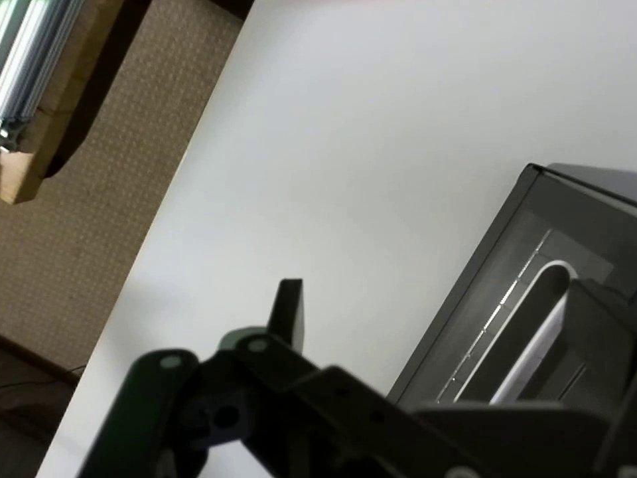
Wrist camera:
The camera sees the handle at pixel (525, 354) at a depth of 23.5 cm.
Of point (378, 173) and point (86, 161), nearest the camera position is point (378, 173).
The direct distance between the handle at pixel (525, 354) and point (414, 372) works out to 22.1 cm.
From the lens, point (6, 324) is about 152.6 cm away.
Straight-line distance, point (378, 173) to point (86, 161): 114.1 cm.
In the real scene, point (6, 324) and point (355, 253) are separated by 147.0 cm, point to point.
